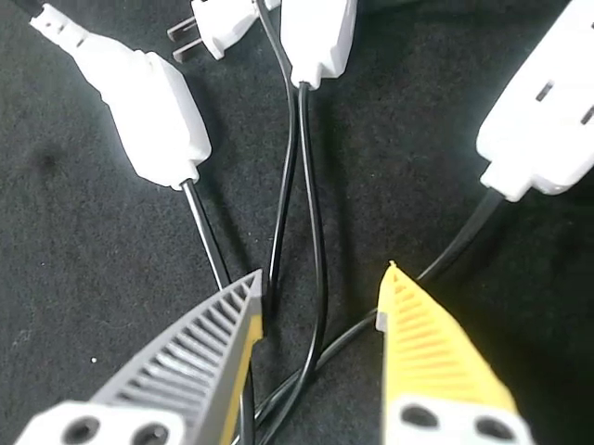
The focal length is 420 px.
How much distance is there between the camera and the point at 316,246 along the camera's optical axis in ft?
0.49

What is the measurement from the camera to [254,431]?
5.86 inches

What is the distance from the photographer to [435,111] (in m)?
0.14

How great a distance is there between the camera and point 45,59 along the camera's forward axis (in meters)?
0.23

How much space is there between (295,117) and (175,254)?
3.02 inches

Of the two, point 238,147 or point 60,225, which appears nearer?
point 238,147

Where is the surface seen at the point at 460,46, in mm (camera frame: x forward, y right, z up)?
(141, 55, 59)

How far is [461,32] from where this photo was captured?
0.14 m

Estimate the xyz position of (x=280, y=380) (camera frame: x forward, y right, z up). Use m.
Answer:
(0.152, -0.005, -0.057)

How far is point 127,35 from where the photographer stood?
0.21m

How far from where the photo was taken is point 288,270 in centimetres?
15.6

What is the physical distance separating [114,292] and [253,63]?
0.12 metres

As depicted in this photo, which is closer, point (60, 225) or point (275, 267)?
point (275, 267)

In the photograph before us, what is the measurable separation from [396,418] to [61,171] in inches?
8.08

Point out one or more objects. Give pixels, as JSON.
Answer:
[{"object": "black cords", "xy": [310, 184]}]

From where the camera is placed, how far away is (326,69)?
14.6 centimetres

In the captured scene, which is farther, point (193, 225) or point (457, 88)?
point (193, 225)

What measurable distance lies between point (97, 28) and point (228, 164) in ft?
0.38
